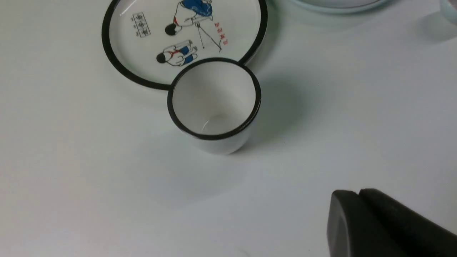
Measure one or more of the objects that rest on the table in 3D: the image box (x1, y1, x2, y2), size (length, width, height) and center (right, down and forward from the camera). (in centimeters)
- white cup: [167, 58, 261, 154], [7.5, 7.4, 7.7], [-0.9, -0.9, 29.6] cm

